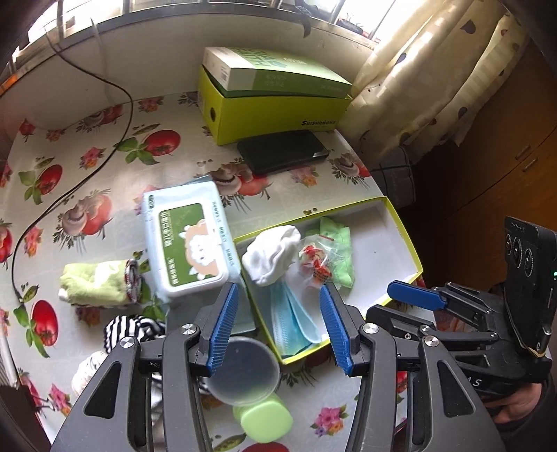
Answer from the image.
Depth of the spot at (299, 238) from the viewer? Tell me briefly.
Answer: The range from the camera to the spot at (299, 238) is 0.235 metres.
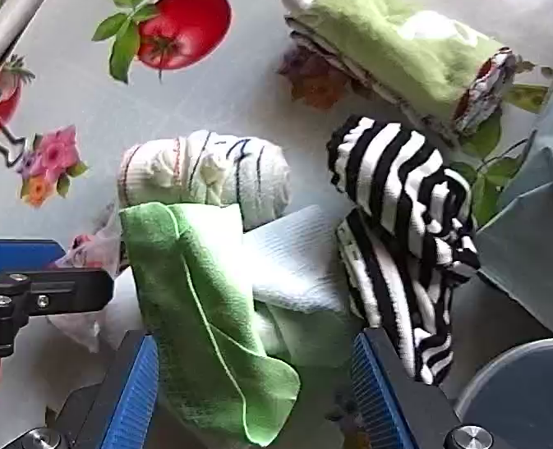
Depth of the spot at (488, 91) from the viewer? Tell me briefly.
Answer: The range from the camera to the spot at (488, 91) is 0.211 metres.
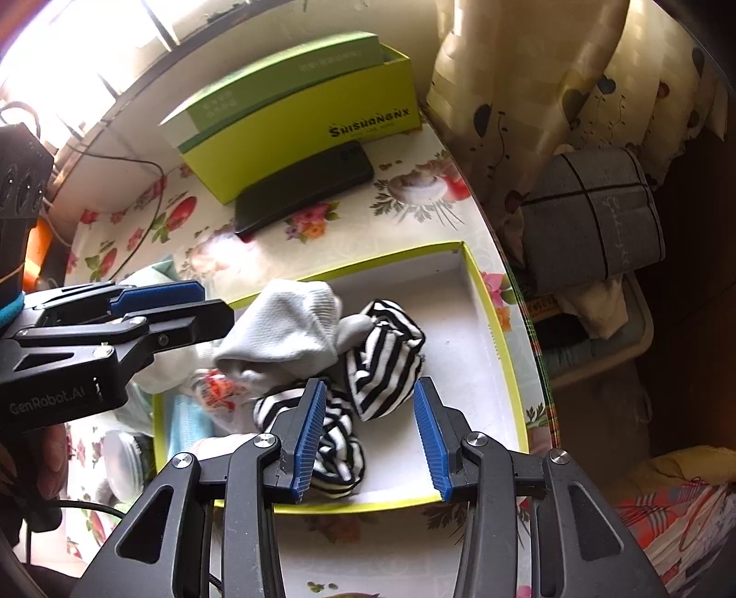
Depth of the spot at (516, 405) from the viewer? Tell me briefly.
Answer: The range from the camera to the spot at (516, 405) is 0.138 metres.
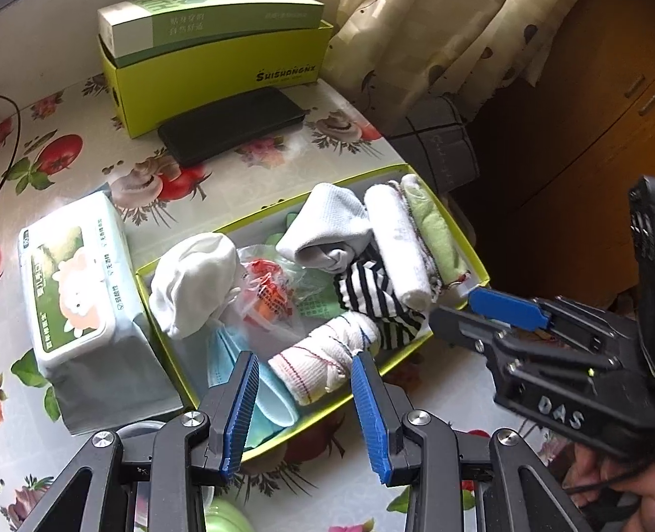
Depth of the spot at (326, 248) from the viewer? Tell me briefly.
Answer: The range from the camera to the spot at (326, 248) is 0.220 metres.
